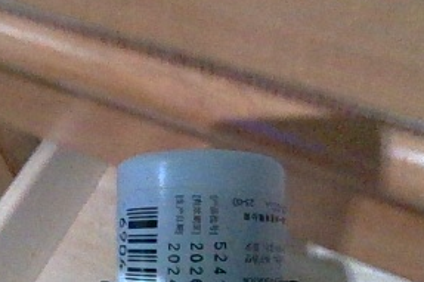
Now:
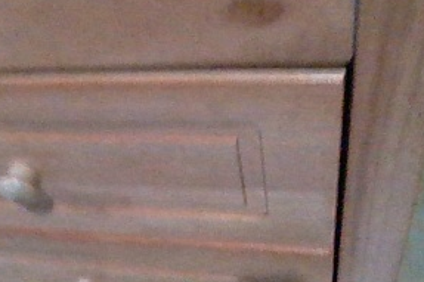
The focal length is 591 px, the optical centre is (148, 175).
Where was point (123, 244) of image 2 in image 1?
out of view
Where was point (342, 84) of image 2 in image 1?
out of view
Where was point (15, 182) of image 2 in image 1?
out of view
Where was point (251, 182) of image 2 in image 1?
out of view
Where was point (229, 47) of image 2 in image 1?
out of view
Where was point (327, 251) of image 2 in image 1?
out of view
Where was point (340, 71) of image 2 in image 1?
out of view
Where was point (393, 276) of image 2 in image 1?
out of view
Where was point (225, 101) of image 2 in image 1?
out of view
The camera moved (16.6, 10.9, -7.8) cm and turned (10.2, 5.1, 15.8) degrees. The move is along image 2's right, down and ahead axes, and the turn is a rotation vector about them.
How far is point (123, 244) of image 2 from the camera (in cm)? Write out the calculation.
Match in image 1: out of view, so can't triangulate
Depth ≈ 40.5 cm
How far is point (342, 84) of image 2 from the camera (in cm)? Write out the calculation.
Match in image 1: out of view, so can't triangulate
Depth ≈ 25.3 cm
